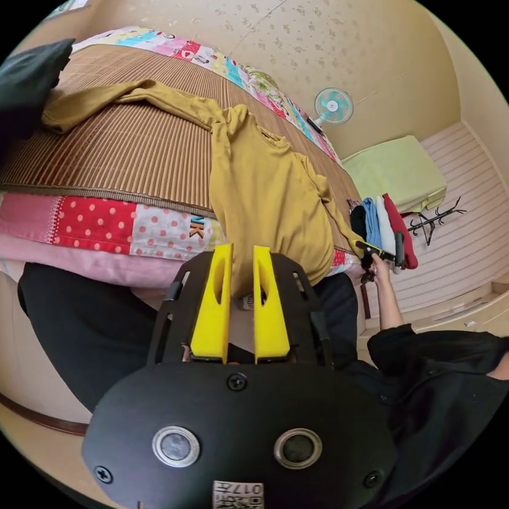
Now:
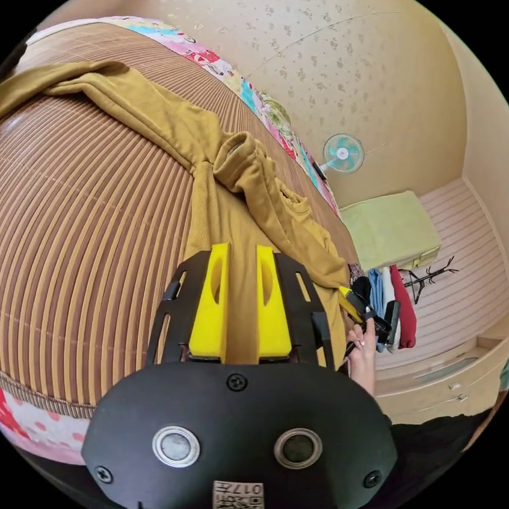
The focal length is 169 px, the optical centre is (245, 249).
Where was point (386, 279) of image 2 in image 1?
[379, 205]
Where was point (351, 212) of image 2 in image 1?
[355, 161]
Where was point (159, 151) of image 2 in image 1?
[193, 126]
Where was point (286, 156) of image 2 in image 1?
[275, 116]
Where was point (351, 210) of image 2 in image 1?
[355, 159]
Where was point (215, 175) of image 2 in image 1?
[224, 134]
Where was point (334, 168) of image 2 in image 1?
[328, 120]
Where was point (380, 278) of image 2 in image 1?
[373, 205]
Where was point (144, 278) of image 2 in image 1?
[203, 173]
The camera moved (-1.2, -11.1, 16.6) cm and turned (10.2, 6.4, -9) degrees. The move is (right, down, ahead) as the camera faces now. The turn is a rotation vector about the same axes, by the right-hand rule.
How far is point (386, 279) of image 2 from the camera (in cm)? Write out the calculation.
Match in image 1: (379, 205)
Lens distortion: too large to triangulate
Depth by eye ≈ 55.1 cm
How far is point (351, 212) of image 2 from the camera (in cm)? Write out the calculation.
Match in image 1: (355, 161)
Lens distortion: too large to triangulate
Depth by eye ≈ 187.1 cm
